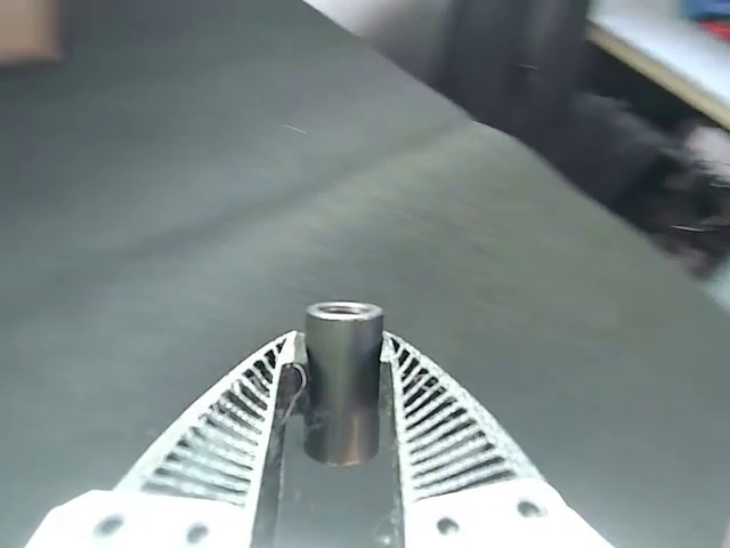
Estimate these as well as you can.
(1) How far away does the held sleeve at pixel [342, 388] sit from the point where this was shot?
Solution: approximately 0.122 m
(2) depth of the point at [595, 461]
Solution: approximately 0.258 m
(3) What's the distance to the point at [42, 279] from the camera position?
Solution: approximately 0.237 m
